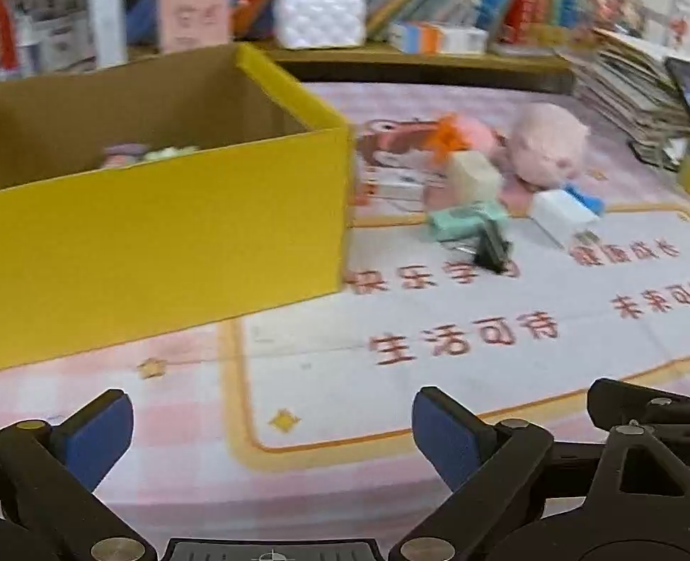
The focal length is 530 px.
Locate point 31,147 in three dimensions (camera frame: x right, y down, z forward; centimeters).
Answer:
(-25.9, -11.1, 37.5)

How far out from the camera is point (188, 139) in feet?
1.440

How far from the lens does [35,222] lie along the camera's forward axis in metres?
0.221

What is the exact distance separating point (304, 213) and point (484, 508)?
23.5cm

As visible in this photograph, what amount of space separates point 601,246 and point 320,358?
27.8 centimetres

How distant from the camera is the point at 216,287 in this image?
29.6 cm

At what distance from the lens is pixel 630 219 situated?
466mm

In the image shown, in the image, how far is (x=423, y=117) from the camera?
2.002 ft

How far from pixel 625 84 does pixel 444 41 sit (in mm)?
276

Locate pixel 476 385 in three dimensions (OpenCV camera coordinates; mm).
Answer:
(76, 60, 294)

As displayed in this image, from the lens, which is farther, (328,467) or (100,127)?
(100,127)

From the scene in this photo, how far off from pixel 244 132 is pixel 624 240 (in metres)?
0.360

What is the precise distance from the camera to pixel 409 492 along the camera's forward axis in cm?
23.9

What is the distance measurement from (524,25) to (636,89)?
24.3 centimetres

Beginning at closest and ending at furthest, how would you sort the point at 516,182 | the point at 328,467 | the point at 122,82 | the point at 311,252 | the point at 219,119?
1. the point at 328,467
2. the point at 311,252
3. the point at 122,82
4. the point at 219,119
5. the point at 516,182

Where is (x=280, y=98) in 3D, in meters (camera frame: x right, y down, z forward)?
(-0.043, -0.126, 0.351)

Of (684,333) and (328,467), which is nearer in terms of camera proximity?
(328,467)

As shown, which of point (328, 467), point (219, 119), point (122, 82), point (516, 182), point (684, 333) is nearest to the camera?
point (328, 467)

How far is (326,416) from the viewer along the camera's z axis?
269 millimetres

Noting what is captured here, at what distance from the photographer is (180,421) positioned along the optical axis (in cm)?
25.6

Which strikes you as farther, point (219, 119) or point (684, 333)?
point (219, 119)

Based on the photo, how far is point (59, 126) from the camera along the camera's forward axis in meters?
0.378

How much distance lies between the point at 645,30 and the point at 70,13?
100.4 centimetres
